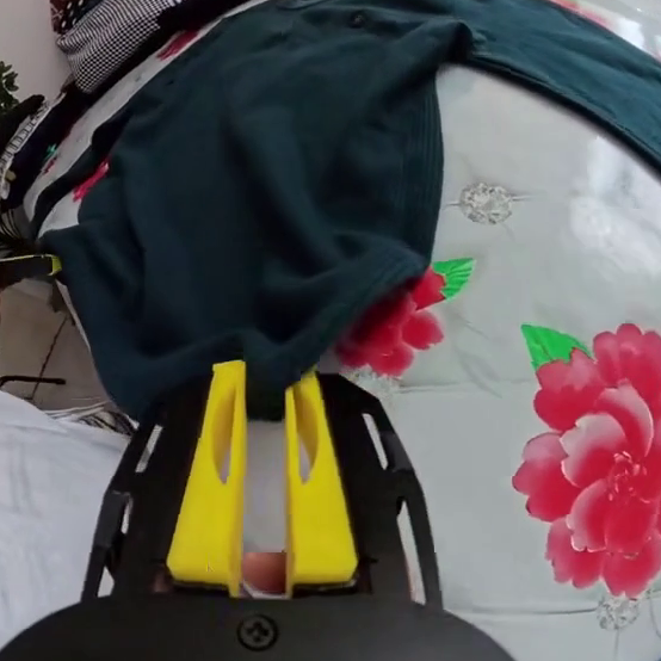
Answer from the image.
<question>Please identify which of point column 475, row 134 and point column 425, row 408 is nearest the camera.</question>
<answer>Point column 425, row 408</answer>
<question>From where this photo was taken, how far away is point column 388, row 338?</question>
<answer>7.1 inches</answer>
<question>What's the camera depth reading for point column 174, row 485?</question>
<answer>2.6 inches</answer>
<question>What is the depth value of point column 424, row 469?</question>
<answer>6.0 inches</answer>
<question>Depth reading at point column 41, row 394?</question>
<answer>63.0 inches</answer>
